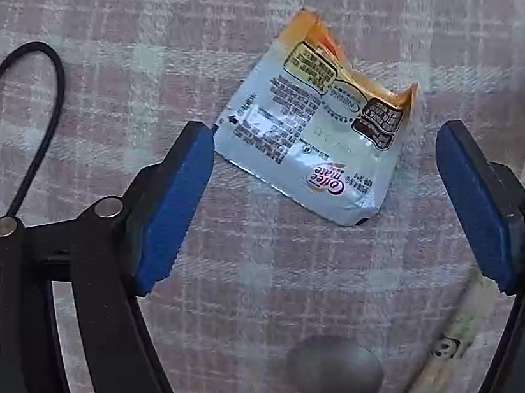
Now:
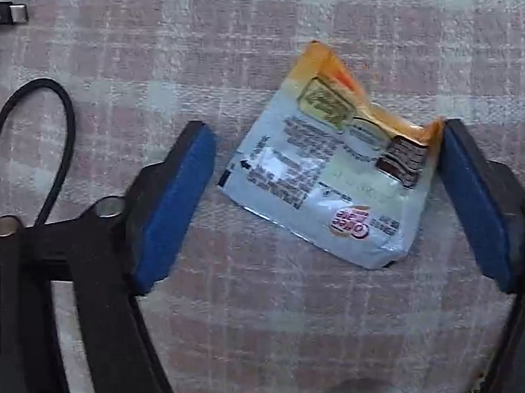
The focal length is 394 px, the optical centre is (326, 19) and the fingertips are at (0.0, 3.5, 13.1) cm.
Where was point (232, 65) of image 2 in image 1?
[212, 29]
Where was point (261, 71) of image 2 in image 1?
[238, 35]
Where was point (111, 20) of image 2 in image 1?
out of view
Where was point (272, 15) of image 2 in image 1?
out of view
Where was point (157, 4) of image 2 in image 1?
out of view
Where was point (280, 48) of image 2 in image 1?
[255, 15]
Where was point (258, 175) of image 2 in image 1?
[245, 130]
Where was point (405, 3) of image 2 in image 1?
out of view
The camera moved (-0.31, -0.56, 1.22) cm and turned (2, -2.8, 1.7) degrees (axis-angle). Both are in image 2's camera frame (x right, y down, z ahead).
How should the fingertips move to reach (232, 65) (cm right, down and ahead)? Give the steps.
Same point in image 1: (212, 29)
Lens distortion: small
Corrected for the turn = (212, 29) rotated by (-2, 2.8, -1.7) degrees = (233, 46)
Disparity in y = 46 - 65 = -19 px
Pixels from centre = 46 - 19 = 27 px
Depth = (focal length * move down - pixels from centre * move ahead) / disparity = (394 * (-0.56) - 27 * 1.22) / (-19) = (-220.64 - 32.94) / (-19) = -253.58 / (-19) = 13.3 cm
Right of the camera = (x - centre x) * depth / focal length = (232 - 326) * 13.3 / 394 = -3.2 cm
Down from the camera = (y - centre y) * depth / focal length = (65 - 19) * 13.3 / 394 = 1.6 cm
From the fingertips = (right, down, depth) - fingertips = (-3.2, 1.6, 13.3) - (0.0, 3.5, 13.1) = (-3.2, -1.9, 0.2) cm
Between the fingers? maybe
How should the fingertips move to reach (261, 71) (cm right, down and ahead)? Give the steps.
Same point in image 1: (238, 35)
Lens distortion: small
Corrected for the turn = (238, 35) rotated by (-2, 2.8, -1.7) degrees = (259, 51)
Disparity in y = 51 - 71 = -20 px
Pixels from centre = 51 - 19 = 32 px
Depth = (focal length * move down - pixels from centre * move ahead) / disparity = (394 * (-0.56) - 32 * 1.22) / (-20) = (-220.64 - 39.04) / (-20) = -259.68 / (-20) = 13.0 cm
Right of the camera = (x - centre x) * depth / focal length = (261 - 326) * 13.0 / 394 = -2.1 cm
Down from the camera = (y - centre y) * depth / focal length = (71 - 19) * 13.0 / 394 = 1.7 cm
From the fingertips = (right, down, depth) - fingertips = (-2.1, 1.7, 13.0) - (0.0, 3.5, 13.1) = (-2.1, -1.8, -0.1) cm
Between the fingers? maybe
